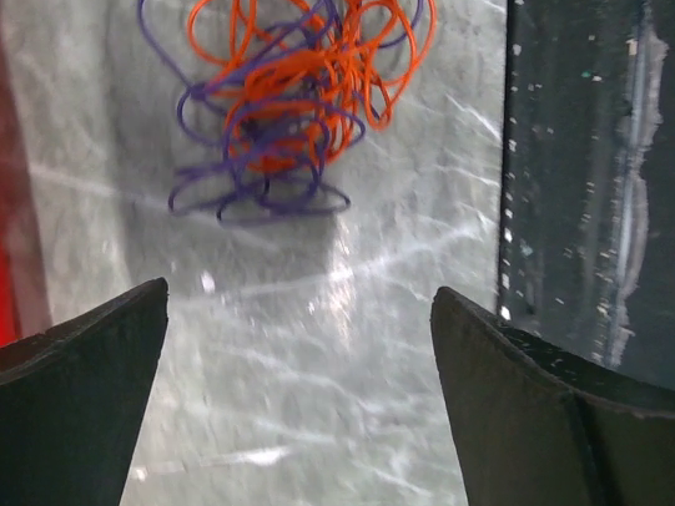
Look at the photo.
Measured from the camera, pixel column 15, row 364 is 0.083 m away.
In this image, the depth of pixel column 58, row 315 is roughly 0.192 m.
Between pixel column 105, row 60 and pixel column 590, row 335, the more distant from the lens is pixel column 590, row 335.
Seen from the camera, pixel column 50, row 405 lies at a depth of 0.085 m.
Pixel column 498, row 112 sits 0.218 m from the camera.
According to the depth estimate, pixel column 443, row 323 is 0.139 m from the camera.
